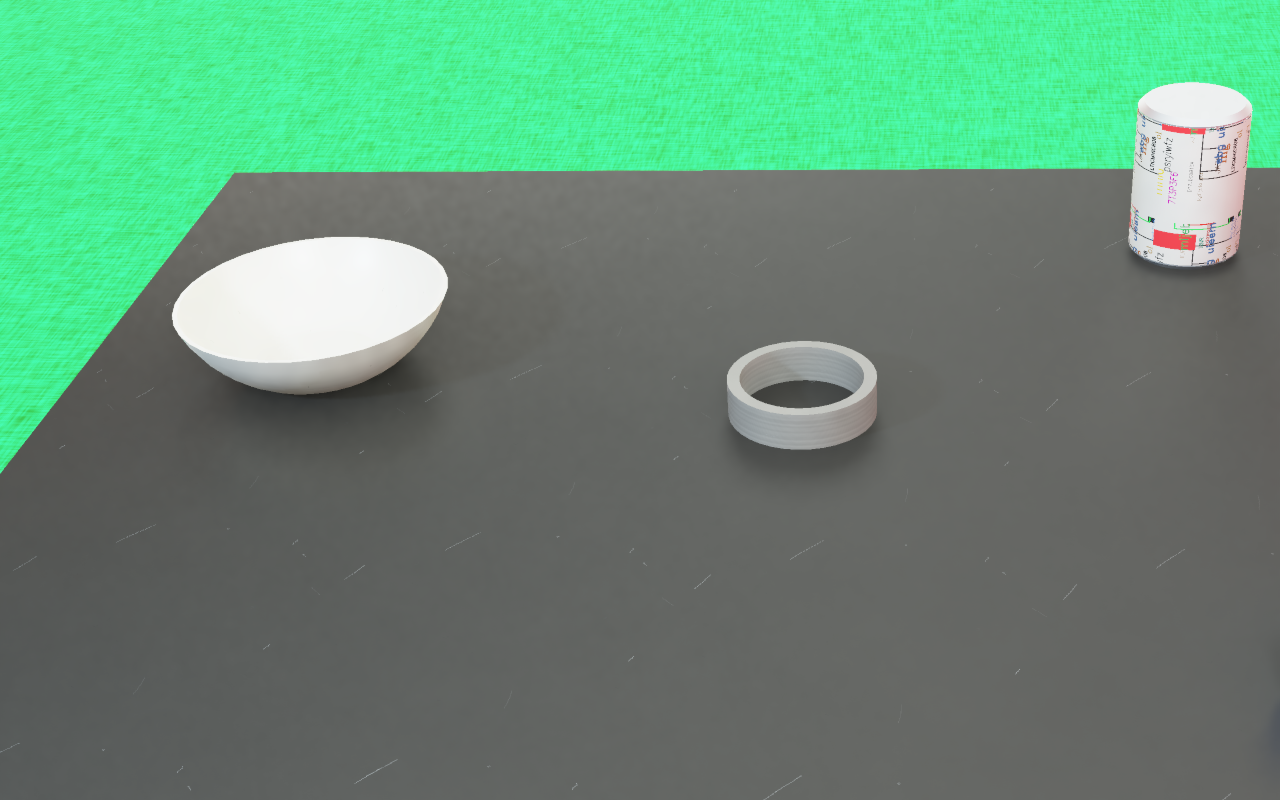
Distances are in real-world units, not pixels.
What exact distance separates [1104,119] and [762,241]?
7.897 ft

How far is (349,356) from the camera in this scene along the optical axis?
3.897 ft

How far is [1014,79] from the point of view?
3842 mm

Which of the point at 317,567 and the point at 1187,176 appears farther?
the point at 1187,176

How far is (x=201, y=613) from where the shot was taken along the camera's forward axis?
1043mm

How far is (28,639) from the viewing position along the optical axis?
1.032m

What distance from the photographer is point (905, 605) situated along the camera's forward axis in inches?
39.71

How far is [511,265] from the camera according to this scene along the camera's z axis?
1.392m

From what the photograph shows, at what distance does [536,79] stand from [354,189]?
8.313ft

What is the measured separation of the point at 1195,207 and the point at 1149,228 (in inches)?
1.43

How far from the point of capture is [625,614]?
1018mm

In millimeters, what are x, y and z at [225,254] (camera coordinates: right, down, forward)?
(-310, -109, 1439)

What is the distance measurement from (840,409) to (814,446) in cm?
2.8

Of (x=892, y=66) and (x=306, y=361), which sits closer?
(x=306, y=361)

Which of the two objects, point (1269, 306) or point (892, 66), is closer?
point (1269, 306)

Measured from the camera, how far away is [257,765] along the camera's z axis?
931 mm

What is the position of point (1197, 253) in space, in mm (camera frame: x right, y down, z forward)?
(378, -99, 1308)
